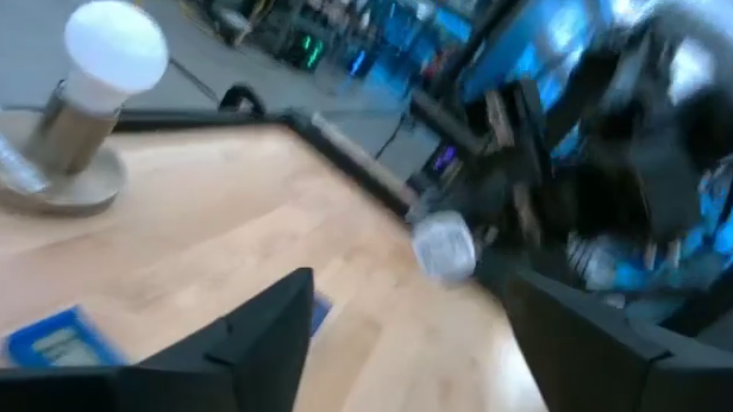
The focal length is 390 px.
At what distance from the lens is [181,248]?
342 mm

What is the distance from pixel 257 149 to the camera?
58.2cm

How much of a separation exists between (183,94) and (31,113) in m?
2.646

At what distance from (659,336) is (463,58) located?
1123 mm

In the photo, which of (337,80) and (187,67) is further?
(337,80)

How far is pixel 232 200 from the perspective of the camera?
443 mm

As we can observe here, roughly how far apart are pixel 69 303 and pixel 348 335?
0.228 metres

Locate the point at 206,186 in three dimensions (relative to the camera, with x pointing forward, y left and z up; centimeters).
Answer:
(43.3, 17.9, 2.2)

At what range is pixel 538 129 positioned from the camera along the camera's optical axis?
0.815ft

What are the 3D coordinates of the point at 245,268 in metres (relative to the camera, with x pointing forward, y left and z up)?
(0.369, 0.115, -0.060)

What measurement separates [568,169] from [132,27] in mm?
299

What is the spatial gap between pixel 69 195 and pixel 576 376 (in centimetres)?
34.4

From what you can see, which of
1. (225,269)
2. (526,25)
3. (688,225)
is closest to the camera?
(688,225)

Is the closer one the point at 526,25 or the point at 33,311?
the point at 33,311

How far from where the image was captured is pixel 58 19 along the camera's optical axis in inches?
94.63

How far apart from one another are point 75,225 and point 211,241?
0.352 feet

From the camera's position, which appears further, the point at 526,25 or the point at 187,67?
the point at 187,67

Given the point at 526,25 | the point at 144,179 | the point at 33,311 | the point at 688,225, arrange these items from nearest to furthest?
the point at 688,225 → the point at 33,311 → the point at 144,179 → the point at 526,25

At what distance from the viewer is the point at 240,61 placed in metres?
3.964

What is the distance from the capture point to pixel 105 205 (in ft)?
1.040

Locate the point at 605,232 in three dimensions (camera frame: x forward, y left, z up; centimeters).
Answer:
(23.5, -14.8, -1.7)

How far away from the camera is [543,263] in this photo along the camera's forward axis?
0.818 feet

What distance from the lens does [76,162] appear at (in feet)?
0.970
